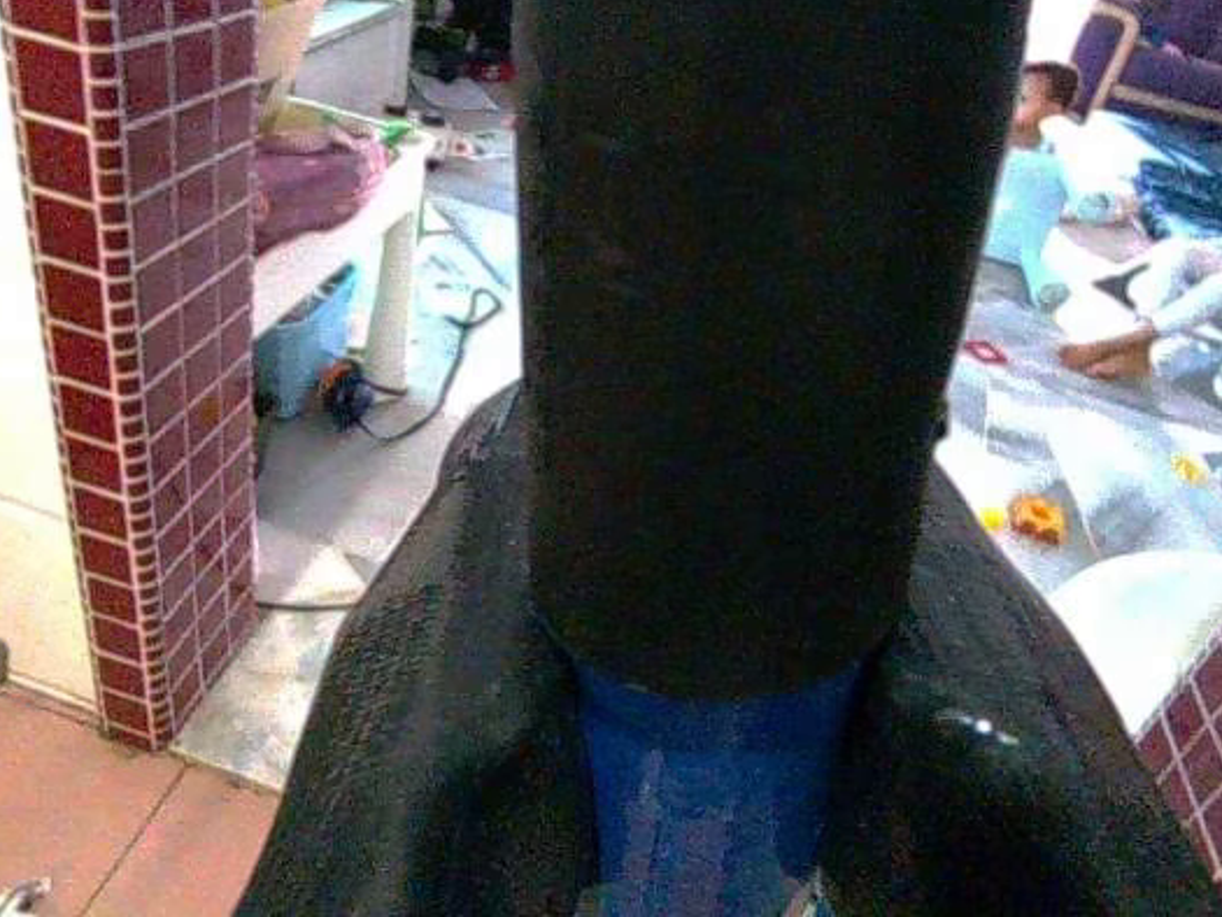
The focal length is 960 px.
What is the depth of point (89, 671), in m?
0.892
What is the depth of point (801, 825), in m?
0.067
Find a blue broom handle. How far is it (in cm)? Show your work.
Location: (713, 799)
Edges: (596, 791), (824, 797)
Apparent size = √((824 − 596)² + (797 − 791)²) = 228 px
True size ≈ 1.6 cm
Distance = focal length × true size / apparent size = 960 × 1.6 / 228 = 6.7 cm
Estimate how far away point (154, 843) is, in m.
0.854
